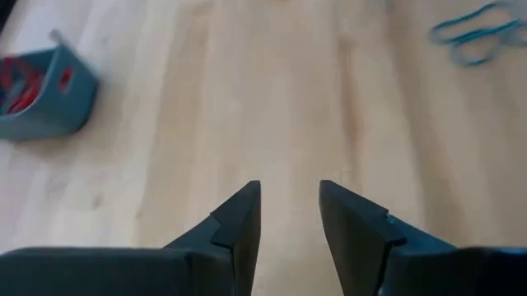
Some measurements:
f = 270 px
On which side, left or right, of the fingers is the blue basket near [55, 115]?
Confirmed: left.
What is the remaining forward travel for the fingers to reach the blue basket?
Estimated 0.160 m.
